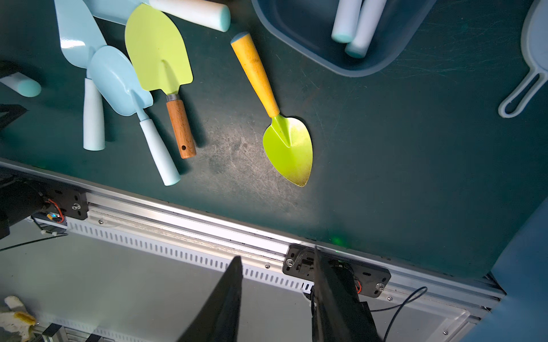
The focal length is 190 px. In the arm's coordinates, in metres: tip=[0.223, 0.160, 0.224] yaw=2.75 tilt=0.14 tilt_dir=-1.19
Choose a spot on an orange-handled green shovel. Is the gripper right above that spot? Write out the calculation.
Orange-handled green shovel: at (286, 138)
Going straight down, the gripper lands at: (292, 144)
Error right in the image ≈ -0.009 m
Error up in the image ≈ 0.009 m
Image right, in the arm's axes = (cos(yaw), sin(yaw)) = (cos(2.75), sin(2.75)) = (-0.924, 0.382)
Image up, in the arm's axes = (-sin(yaw), cos(yaw)) = (-0.382, -0.924)
Move = error right × image right + error up × image up = -0.009 × (-0.924, 0.382) + 0.009 × (-0.382, -0.924) = (0.005, -0.012) m
Target = tip + move = (0.223, 0.160) + (0.005, -0.012) = (0.228, 0.148) m
Distance to move = √(0.005² + (-0.012)²) = 0.013 m
Lined up (within 0.02 m)? 0.013 < 0.02, so yes
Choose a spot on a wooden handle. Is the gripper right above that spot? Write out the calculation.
Wooden handle: at (242, 44)
Going straight down, the gripper lands at: (292, 144)
Error right in the image ≈ -0.060 m
Error up in the image ≈ 0.120 m
Image right, in the arm's axes = (cos(yaw), sin(yaw)) = (cos(2.75), sin(2.75)) = (-0.924, 0.382)
Image up, in the arm's axes = (-sin(yaw), cos(yaw)) = (-0.382, -0.924)
Move = error right × image right + error up × image up = -0.060 × (-0.924, 0.382) + 0.120 × (-0.382, -0.924) = (0.010, -0.134) m
Target = tip + move = (0.223, 0.160) + (0.010, -0.134) = (0.233, 0.026) m
Distance to move = √(0.010² + (-0.134)²) = 0.134 m
Lined up (within 0.02 m)? 0.134 ≥ 0.02, so no
